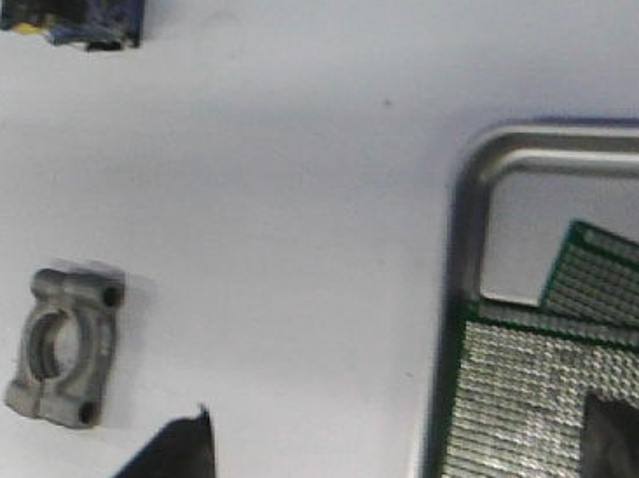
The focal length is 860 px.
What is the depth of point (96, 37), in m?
0.308
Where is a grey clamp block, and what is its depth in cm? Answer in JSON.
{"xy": [54, 389], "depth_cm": 29.9}
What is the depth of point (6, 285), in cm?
34.0
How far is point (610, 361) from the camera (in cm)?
20.8
